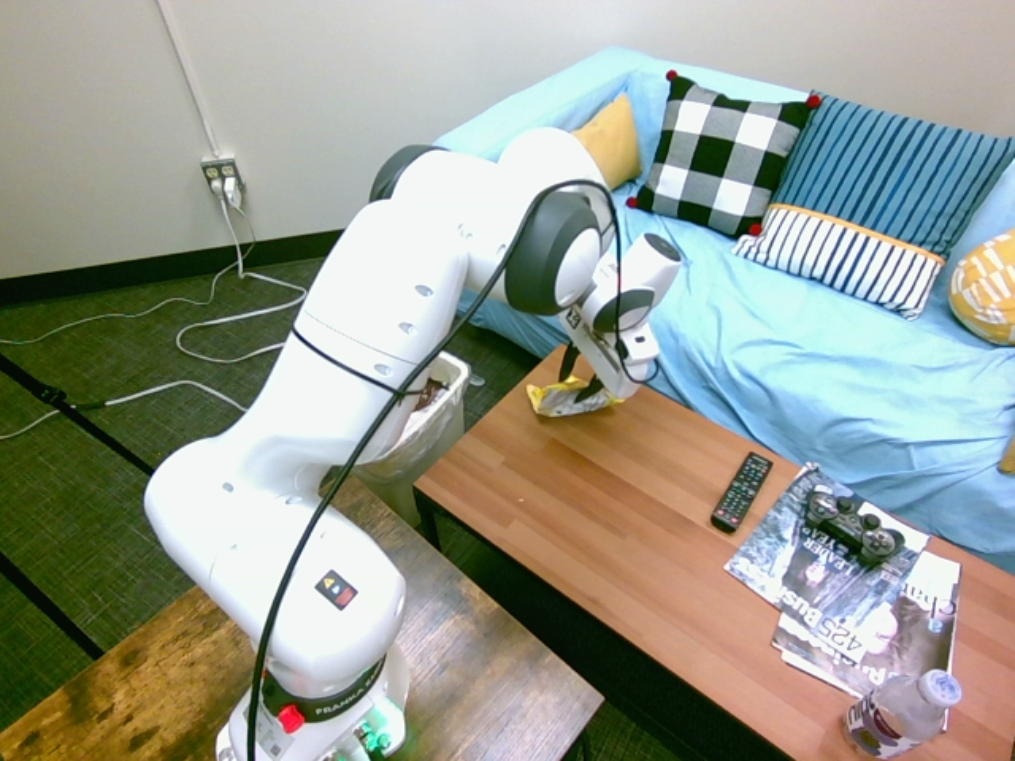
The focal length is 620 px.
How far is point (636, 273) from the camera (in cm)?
87.2
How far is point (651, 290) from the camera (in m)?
0.892
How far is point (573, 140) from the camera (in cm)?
56.9
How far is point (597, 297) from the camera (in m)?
0.862
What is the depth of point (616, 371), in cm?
101.5
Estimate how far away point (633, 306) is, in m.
0.864
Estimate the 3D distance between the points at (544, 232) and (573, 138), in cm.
14.9
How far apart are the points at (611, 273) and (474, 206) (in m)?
0.412
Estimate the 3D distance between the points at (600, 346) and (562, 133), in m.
0.509
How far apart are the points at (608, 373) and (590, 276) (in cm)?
54.4
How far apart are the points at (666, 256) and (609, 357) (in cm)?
20.6
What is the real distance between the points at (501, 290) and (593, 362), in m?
0.573
